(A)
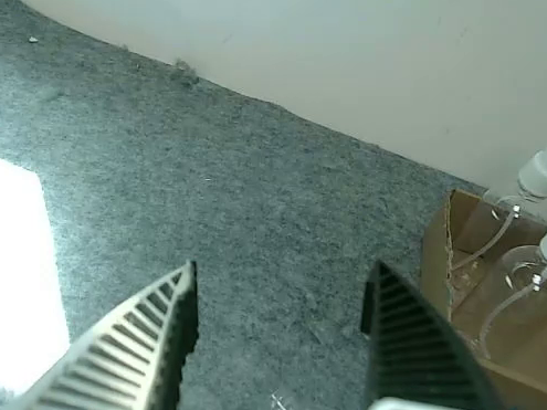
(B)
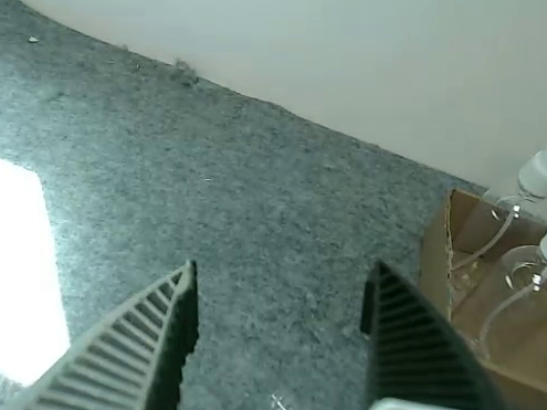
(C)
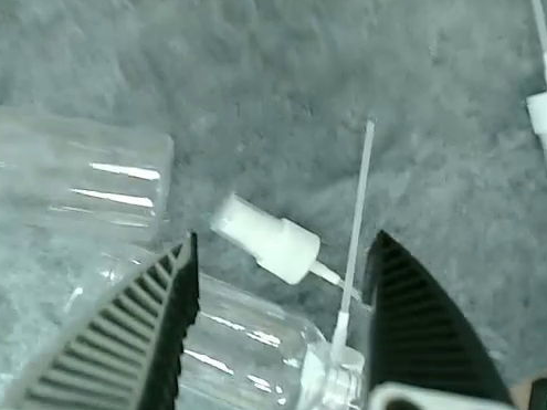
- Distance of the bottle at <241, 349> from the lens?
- Looks like 22.2 cm.
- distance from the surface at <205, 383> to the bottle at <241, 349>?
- They're about 2.2 cm apart.
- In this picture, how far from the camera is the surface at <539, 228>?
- 22.7 cm.
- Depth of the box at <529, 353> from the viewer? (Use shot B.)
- Its depth is about 42.2 cm.
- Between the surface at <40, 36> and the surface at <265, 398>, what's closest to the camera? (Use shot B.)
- The surface at <265, 398> is closer to the camera.
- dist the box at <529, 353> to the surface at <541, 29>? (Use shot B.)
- They're about 29.0 cm apart.
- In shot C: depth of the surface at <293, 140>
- It's about 21.9 cm away.
